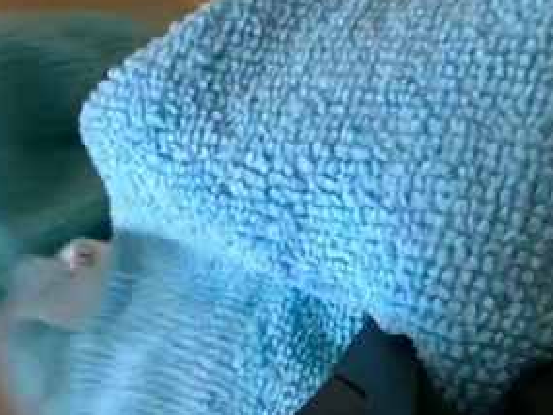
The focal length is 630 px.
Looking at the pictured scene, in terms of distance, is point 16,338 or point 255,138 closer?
point 255,138

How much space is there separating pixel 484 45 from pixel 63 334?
0.11 m

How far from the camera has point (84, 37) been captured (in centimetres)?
18.2

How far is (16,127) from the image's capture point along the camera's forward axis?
0.17 meters

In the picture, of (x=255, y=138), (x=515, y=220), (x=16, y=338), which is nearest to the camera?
(x=515, y=220)

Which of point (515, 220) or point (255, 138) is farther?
point (255, 138)

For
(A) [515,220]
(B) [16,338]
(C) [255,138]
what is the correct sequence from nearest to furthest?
(A) [515,220] < (C) [255,138] < (B) [16,338]

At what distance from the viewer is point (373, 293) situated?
8.8 cm

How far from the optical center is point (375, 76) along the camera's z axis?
9.7 centimetres

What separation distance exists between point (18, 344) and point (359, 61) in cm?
11.3

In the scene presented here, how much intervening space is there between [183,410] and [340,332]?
3.6 cm

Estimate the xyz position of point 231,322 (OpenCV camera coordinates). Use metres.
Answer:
(-0.007, 0.020, 0.113)

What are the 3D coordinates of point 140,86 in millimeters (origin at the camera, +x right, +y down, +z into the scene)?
(-22, -20, 108)

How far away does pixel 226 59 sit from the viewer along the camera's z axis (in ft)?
0.35

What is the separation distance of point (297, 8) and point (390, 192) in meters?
0.04

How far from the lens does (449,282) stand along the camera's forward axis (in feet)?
0.27

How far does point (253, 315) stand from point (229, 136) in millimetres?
31

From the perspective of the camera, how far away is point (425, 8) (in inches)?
3.91

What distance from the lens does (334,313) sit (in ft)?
0.33

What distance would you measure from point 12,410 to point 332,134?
23.1 cm

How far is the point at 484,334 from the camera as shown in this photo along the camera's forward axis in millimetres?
77

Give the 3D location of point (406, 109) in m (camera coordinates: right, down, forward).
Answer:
(0.020, -0.015, 0.092)
